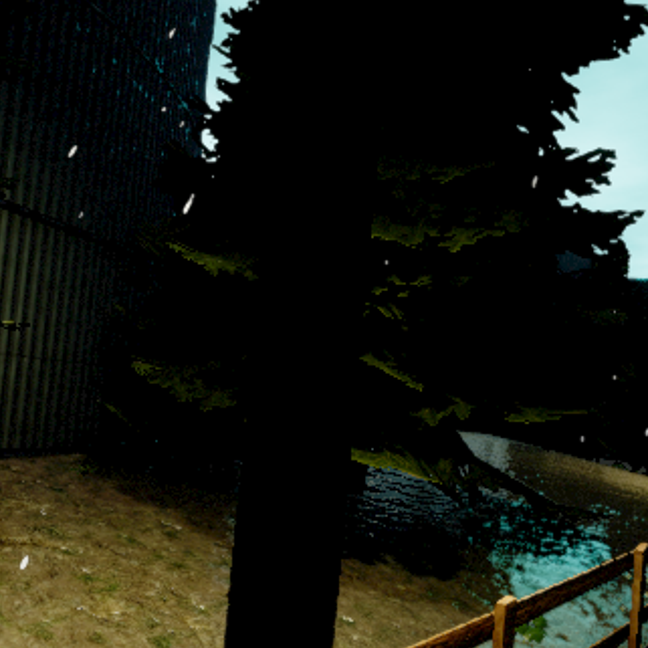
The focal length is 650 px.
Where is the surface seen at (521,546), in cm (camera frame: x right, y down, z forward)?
(274, 310, 847)

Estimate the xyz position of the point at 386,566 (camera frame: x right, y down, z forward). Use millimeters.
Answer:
(713, 2743, 6944)

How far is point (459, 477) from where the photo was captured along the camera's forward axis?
7.62 metres

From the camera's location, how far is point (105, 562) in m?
5.71

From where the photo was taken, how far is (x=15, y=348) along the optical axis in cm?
842

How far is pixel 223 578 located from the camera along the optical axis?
5.86 m

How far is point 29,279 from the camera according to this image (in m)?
8.62

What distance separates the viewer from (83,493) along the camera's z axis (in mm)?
7466

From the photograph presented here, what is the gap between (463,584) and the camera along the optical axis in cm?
674

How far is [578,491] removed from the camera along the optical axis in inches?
578

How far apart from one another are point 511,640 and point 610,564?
1894 millimetres

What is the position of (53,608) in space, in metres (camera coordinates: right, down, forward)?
(-1.97, 2.12, 4.69)

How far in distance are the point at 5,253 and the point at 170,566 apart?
460 centimetres

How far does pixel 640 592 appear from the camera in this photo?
511 centimetres
